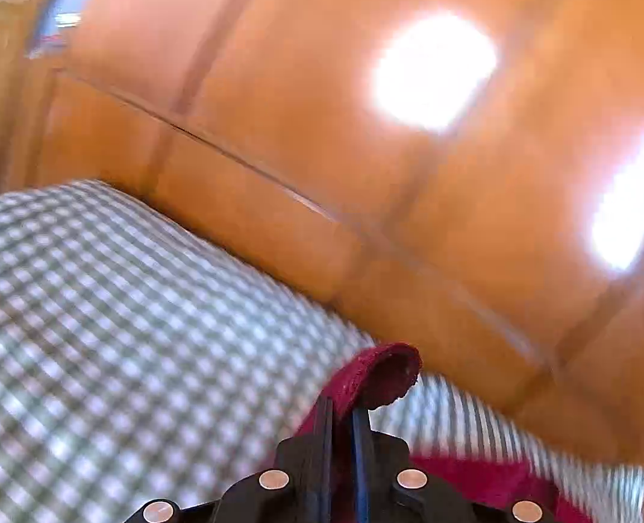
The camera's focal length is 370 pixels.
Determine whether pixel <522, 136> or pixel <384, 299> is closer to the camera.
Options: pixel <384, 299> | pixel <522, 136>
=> pixel <522, 136>
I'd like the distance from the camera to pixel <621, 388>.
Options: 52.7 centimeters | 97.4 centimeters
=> 52.7 centimeters
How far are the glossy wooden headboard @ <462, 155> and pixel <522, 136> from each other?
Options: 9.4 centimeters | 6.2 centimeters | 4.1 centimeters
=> 9.4 centimeters
